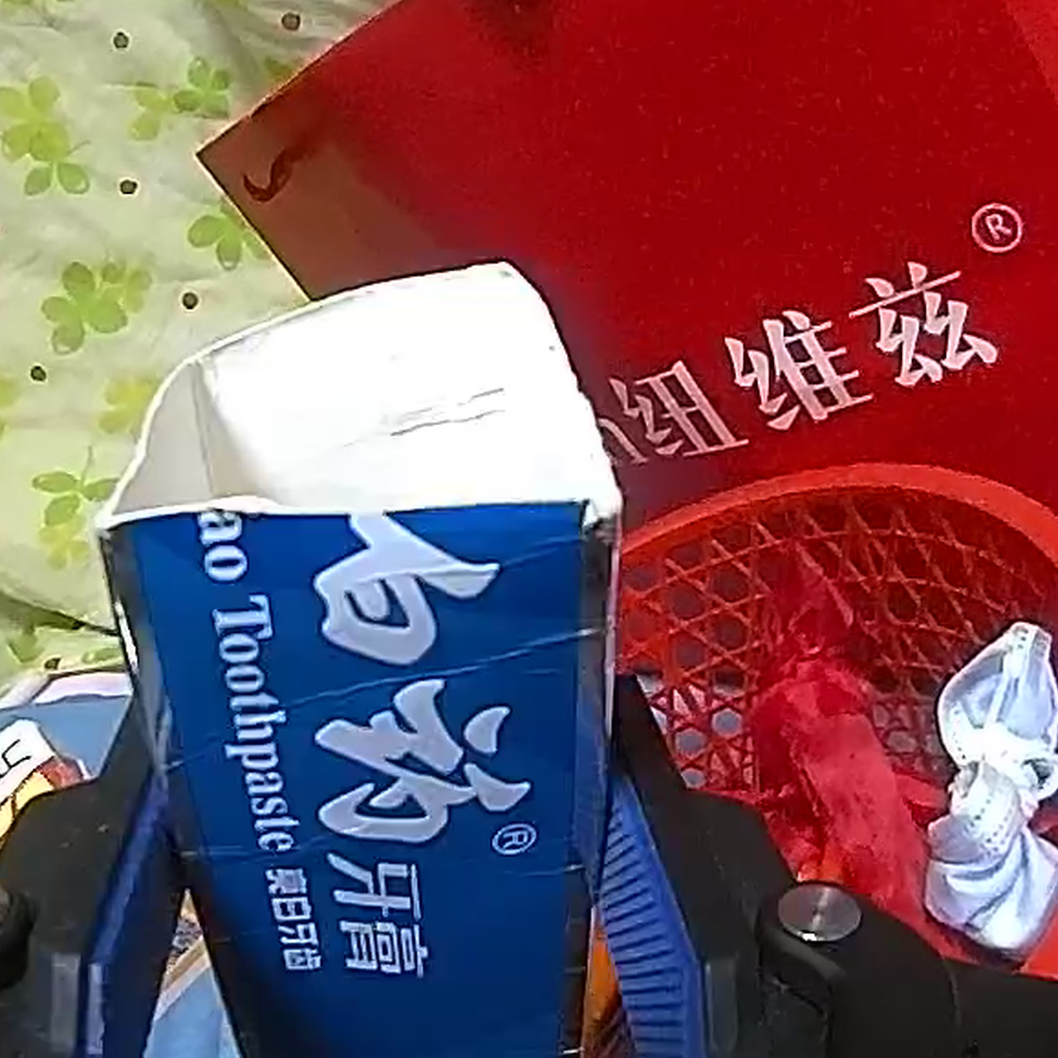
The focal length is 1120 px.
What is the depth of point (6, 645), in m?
1.342
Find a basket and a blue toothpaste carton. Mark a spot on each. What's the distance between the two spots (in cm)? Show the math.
Basket: at (932, 557), depth ≈ 29.9 cm
Blue toothpaste carton: at (363, 524), depth ≈ 8.3 cm
Difference across the image ≈ 17.1 cm
Depth difference = 29.9 - 8.3 = 21.6 cm
Straight-line distance = √(difference across the image² + depth difference²) = √(17.1² + 21.6²) = 27.5 cm
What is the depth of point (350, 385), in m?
0.106
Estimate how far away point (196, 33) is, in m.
1.187
